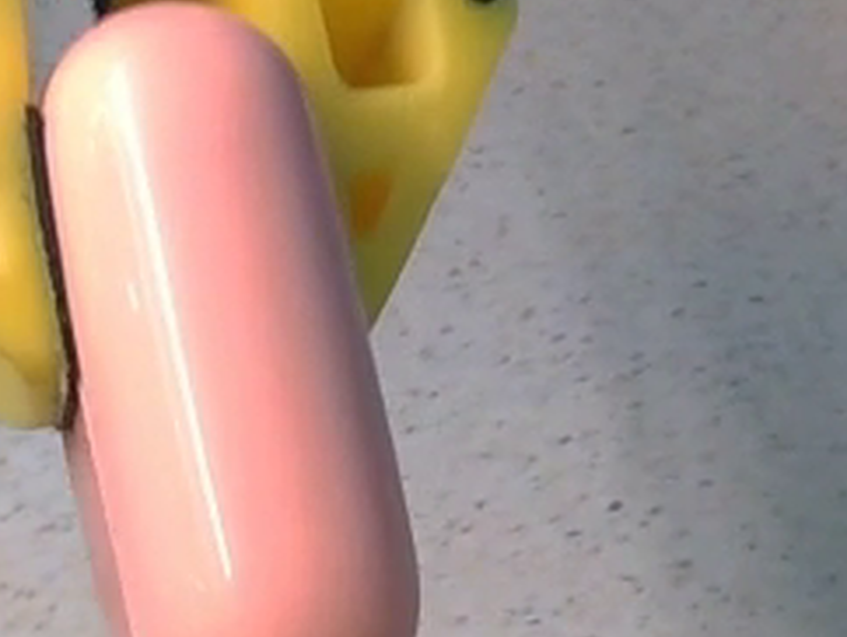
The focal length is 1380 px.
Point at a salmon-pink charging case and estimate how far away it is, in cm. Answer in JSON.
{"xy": [229, 449], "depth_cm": 9.3}
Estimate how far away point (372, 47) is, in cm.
12.5
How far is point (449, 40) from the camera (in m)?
0.121
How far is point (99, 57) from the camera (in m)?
0.101
